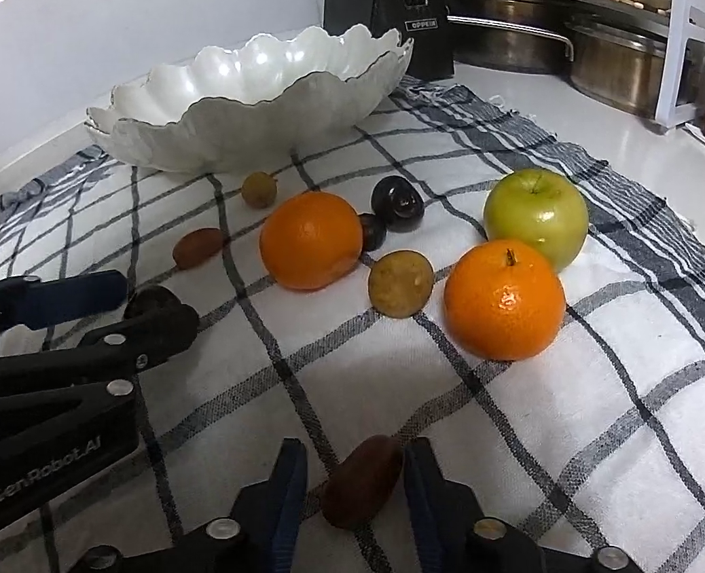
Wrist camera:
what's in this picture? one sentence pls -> Robot grippers are over a checkered cloth with assorted items on it, and there's a scalloped white dish and some metal pots behind.
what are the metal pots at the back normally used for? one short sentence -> They're used for cooking food.
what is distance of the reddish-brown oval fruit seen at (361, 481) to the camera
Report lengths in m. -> 0.110
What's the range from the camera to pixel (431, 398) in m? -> 0.143
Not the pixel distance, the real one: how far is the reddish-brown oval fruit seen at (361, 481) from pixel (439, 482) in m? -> 0.031
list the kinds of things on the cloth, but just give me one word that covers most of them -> Fruit
